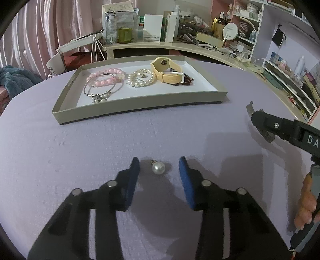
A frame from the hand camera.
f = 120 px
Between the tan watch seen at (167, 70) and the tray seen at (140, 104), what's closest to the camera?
tray

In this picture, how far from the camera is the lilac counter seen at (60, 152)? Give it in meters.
0.123

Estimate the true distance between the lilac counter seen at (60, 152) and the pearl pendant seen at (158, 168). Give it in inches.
5.2

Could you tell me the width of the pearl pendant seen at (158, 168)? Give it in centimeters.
1.4

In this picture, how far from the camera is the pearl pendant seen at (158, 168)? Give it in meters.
0.121

